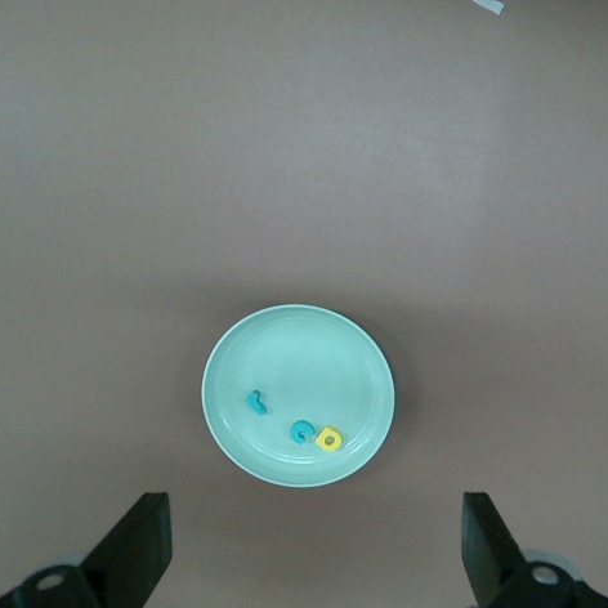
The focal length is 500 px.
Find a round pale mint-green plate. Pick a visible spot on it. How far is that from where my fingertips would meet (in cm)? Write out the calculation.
Where the fingertips would meet: at (317, 503), depth ≈ 16.4 cm
Round pale mint-green plate: at (317, 370), depth ≈ 52.8 cm
Forward = object depth − fingertip depth = 52.8 − 16.4 = 36.4 cm
Right of the fingertips ≈ -2.3 cm
Down from the fingertips ≈ -0.4 cm
Distance = √(forward² + right² + down²) = √(36.4² + (-2.3)² + (-0.4)²) = 36.5 cm
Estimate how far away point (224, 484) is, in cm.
56.2
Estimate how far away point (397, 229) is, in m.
0.500
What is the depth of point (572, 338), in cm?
51.7
